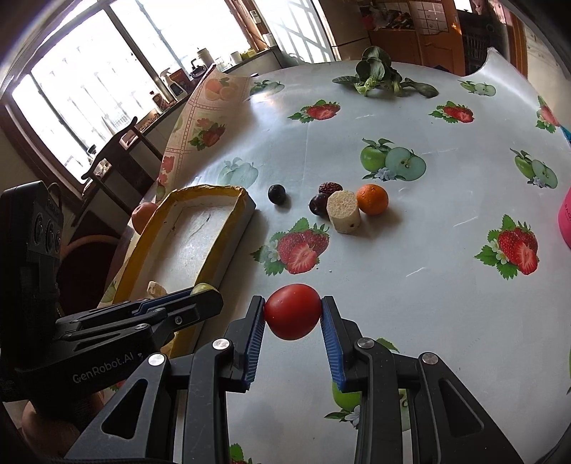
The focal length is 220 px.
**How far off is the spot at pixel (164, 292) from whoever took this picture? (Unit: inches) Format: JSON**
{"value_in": 11.0}

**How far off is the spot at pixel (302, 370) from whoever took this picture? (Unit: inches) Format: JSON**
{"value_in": 6.8}

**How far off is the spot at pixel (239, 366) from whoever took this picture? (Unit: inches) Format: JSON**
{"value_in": 2.8}

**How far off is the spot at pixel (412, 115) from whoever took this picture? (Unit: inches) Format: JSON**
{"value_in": 11.0}

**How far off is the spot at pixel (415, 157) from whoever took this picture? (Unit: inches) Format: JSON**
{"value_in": 9.7}

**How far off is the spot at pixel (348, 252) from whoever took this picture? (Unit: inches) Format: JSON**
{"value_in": 8.8}

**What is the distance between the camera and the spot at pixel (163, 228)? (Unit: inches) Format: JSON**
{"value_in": 14.0}

